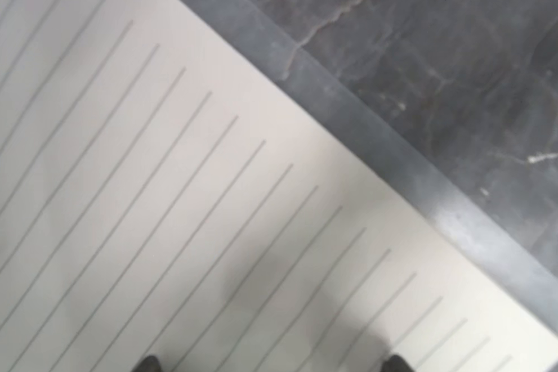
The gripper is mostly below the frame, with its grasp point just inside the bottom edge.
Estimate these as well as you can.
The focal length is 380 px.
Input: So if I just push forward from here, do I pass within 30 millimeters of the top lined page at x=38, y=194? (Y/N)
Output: N
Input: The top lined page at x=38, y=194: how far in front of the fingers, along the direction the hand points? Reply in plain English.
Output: Projected onto the approach axis, the distance from the fingertips to the top lined page at x=38, y=194 comes to 1.9 centimeters.
